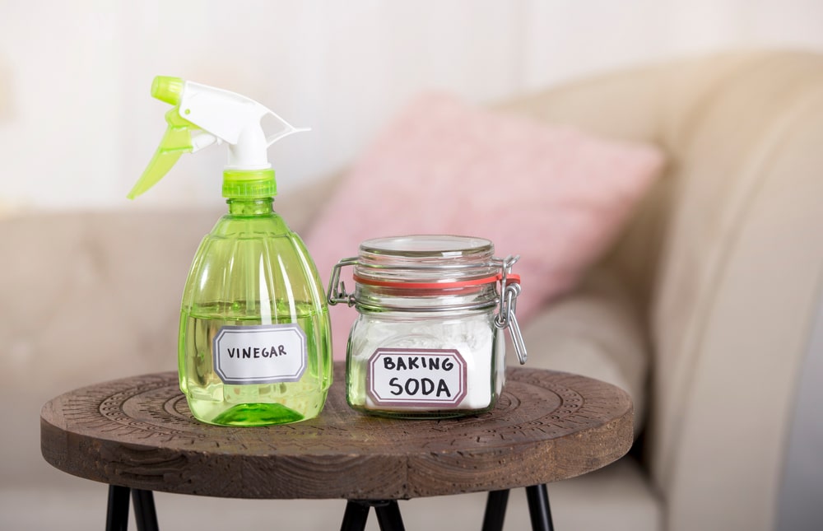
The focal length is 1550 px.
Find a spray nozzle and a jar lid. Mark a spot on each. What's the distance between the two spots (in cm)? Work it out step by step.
Spray nozzle: pixel (215, 127), depth: about 99.8 cm
Jar lid: pixel (426, 261), depth: about 100.5 cm
Difference across the image: about 16.1 cm
Depth difference = 100.5 - 99.8 = 0.7 cm
Total distance = sqrt(difference across the image^2 + depth difference^2) = sqrt(16.1^2 + 0.7^2) = 16.1 cm
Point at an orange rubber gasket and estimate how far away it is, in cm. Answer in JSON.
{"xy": [439, 285], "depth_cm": 100.0}
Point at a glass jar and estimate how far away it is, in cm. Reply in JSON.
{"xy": [428, 326], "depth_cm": 100.0}
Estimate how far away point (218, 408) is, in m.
1.000
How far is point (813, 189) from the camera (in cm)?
139.9
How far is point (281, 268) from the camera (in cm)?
100.4
